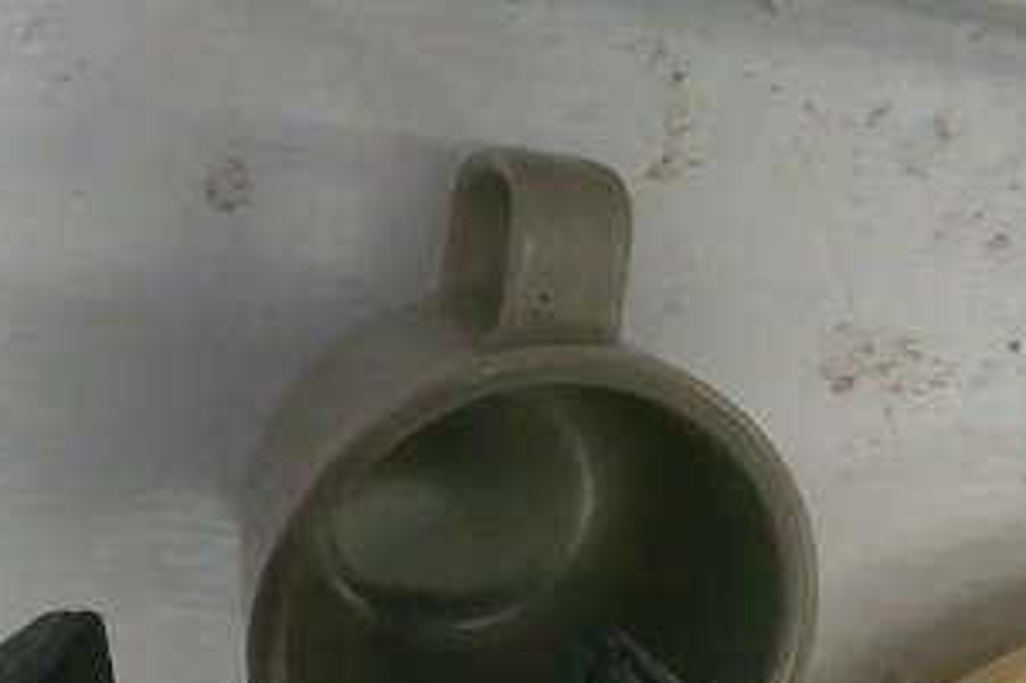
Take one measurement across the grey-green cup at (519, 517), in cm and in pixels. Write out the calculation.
Physical size ≈ 6.1 cm
Edges: (248, 672), (729, 398)
Size in pixels = sqrt((729 - 248)^2 + (672 - 398)^2) = 554 px
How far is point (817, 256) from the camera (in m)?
0.21
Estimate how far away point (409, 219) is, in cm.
20.2
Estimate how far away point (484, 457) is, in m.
0.20
